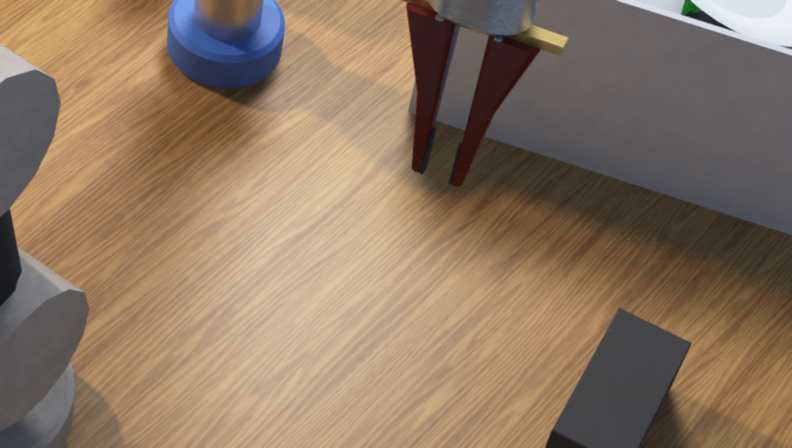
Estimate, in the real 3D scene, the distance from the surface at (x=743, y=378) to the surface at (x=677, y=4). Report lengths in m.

Roughly 0.36 meters in a straight line.

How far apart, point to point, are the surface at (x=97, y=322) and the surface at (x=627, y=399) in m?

Roughly 0.35 meters.

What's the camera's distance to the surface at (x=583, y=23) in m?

Maybe 1.28 meters.

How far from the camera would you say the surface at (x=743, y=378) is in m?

1.28 meters from the camera.

